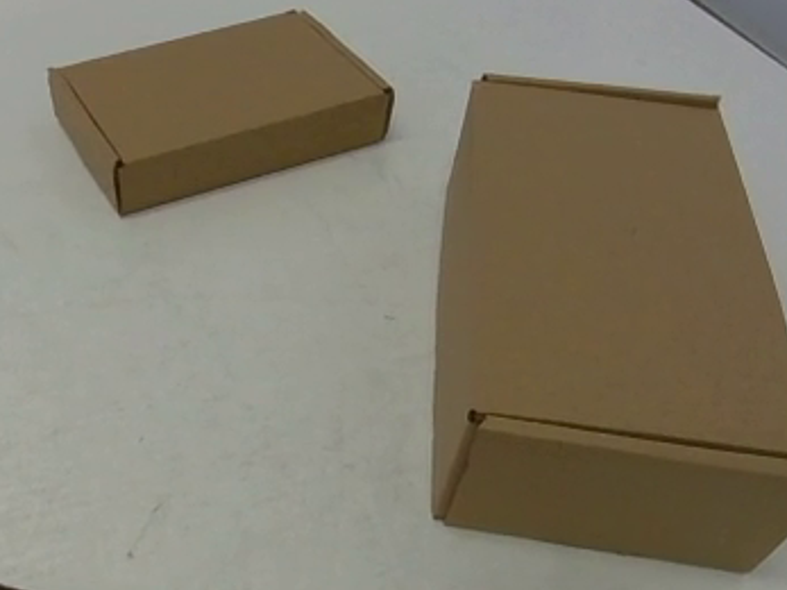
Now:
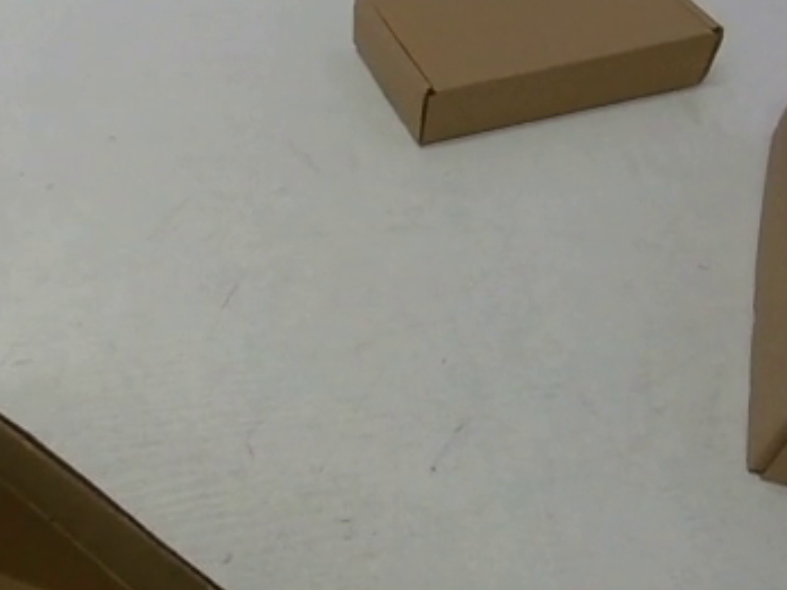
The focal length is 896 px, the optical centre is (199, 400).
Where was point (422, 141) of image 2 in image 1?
[123, 212]
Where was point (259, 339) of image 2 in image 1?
out of view
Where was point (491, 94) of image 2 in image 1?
[182, 162]
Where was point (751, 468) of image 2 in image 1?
[435, 515]
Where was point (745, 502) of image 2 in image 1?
[430, 550]
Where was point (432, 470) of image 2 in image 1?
[129, 557]
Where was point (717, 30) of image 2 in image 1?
[388, 91]
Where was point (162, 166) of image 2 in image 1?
out of view
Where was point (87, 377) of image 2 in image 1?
out of view
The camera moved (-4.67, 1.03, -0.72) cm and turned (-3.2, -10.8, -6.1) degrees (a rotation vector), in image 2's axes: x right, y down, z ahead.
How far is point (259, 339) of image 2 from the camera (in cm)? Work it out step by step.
Same point in image 1: out of view, so can't triangulate
Depth ~ 31.8 cm
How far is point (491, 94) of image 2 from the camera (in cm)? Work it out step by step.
Same point in image 1: (182, 162)
Lens distortion: small
With the camera's turn undone = (182, 162) rotated by (3.2, 10.8, 6.1) degrees = (382, 112)
Parallax in x = 382 - 491 = -109 px
Pixels from centre = 382 - 199 = 183 px
Depth = (focal length * move right - pixels from centre * move ahead) / parallax = (896 * (-4.67) - 183 * (-0.72)) / (-109) = (-4184.32 - (-131.76)) / (-109) = -4052.56 / (-109) = 37.2 cm
